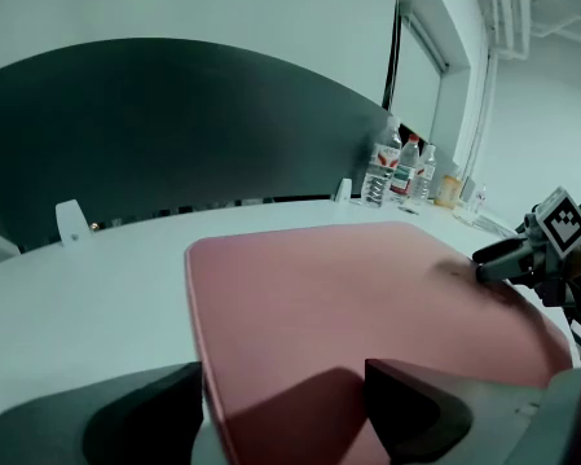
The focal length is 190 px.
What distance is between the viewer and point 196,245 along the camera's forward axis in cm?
21.8

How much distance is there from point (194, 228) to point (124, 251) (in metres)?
0.097

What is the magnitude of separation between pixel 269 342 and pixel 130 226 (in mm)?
278

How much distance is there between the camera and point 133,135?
0.210 m

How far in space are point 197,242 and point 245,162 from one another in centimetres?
16.7

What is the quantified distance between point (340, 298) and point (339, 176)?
371mm

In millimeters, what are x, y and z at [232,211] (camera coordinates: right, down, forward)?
(-99, -37, 333)

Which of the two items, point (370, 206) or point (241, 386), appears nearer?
point (241, 386)

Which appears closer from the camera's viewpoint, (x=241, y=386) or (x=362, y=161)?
(x=241, y=386)

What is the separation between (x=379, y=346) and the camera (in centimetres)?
11.7

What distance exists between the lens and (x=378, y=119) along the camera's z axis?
457mm

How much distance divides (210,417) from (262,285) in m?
0.109

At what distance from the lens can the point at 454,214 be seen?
28.69 inches

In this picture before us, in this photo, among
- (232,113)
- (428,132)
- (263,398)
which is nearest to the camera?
(263,398)

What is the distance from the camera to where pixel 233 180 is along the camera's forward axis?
1.067 feet

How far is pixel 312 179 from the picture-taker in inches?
16.75

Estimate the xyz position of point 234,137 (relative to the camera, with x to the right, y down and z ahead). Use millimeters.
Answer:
(-85, -150, 295)

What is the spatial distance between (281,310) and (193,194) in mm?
244

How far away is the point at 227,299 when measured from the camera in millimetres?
144

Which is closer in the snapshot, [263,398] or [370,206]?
[263,398]

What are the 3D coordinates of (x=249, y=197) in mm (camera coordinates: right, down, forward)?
(-75, -65, 357)

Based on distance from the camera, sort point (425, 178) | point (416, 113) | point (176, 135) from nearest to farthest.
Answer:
point (176, 135)
point (425, 178)
point (416, 113)

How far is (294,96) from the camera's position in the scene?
1.039ft
